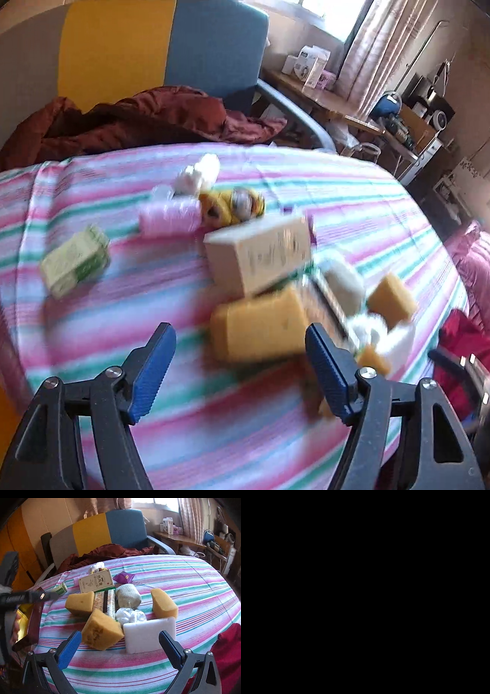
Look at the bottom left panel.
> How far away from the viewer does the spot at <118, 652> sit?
~167 millimeters
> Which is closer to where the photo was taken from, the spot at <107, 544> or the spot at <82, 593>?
the spot at <82, 593>
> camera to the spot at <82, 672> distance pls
~143 millimeters
